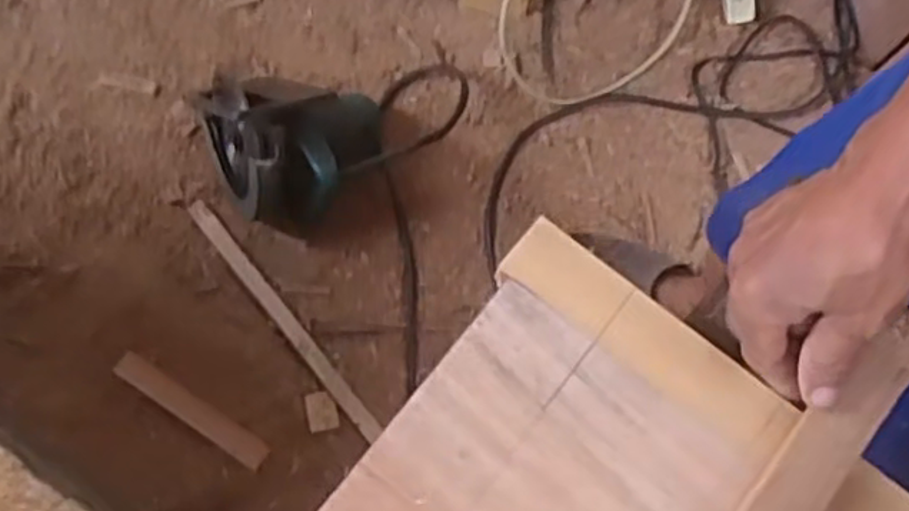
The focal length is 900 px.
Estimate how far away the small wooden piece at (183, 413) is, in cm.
111.0
